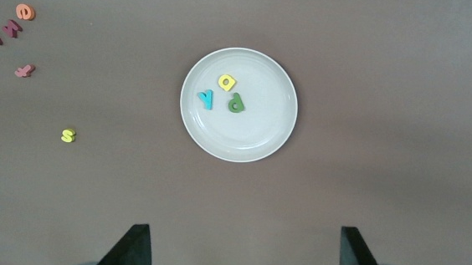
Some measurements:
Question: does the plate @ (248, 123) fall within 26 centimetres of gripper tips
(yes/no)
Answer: no

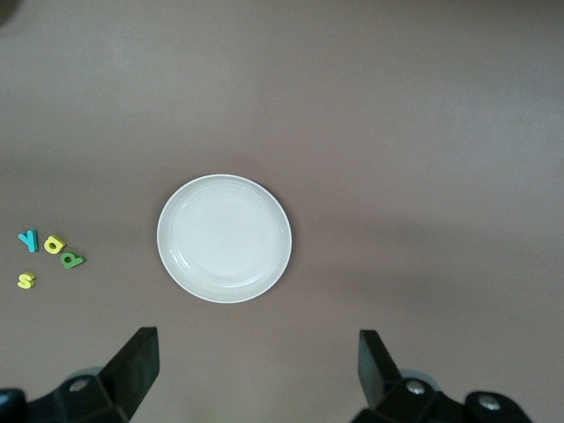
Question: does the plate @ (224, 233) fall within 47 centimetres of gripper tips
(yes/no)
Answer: yes

